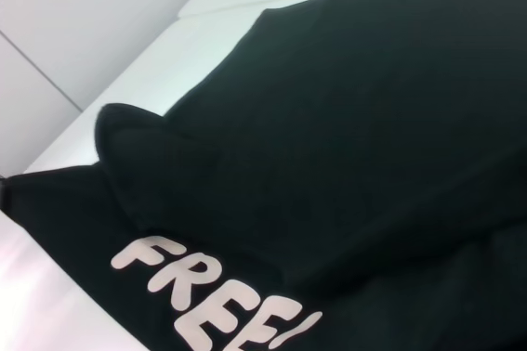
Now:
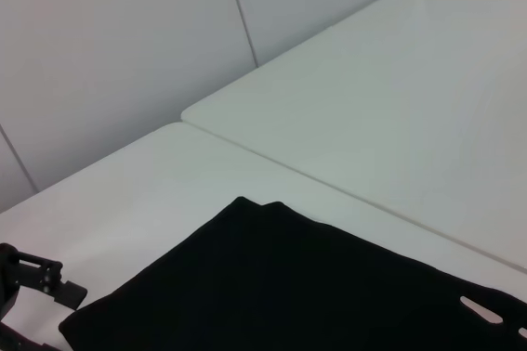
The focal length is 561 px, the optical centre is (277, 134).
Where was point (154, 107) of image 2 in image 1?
[152, 15]
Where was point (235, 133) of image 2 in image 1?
[223, 0]
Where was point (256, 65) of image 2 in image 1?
out of view
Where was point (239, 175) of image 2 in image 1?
[235, 20]
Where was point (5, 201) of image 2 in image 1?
[59, 125]
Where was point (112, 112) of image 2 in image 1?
[119, 28]
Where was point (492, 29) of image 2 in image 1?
out of view
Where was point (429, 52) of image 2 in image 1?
out of view
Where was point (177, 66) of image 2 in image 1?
out of view
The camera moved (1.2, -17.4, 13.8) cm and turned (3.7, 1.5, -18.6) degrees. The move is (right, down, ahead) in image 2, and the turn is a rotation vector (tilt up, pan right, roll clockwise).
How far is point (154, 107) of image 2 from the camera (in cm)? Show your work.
Match in image 1: (152, 15)
Lens distortion: small
Without the rotation = (152, 15) rotated by (-3.7, -1.5, 18.6) degrees = (177, 16)
Parallax in y = 16 - 107 = -91 px
Pixels from centre = 16 - 134 = -118 px
Depth = (focal length * move down - pixels from centre * move ahead) / parallax = (561 * (-17.4) - (-118) * 13.8) / (-91) = (-9761.4 - (-1628.4)) / (-91) = -8133 / (-91) = 89.4 cm
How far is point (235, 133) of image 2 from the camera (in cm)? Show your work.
Match in image 1: (223, 0)
Lens distortion: small
Without the rotation = (223, 0) rotated by (-3.7, -1.5, 18.6) degrees = (249, 25)
Parallax in y = 25 - 133 = -108 px
Pixels from centre = 25 - 134 = -109 px
Depth = (focal length * move down - pixels from centre * move ahead) / parallax = (561 * (-17.4) - (-109) * 13.8) / (-108) = (-9761.4 - (-1504.2)) / (-108) = -8257.2 / (-108) = 76.5 cm
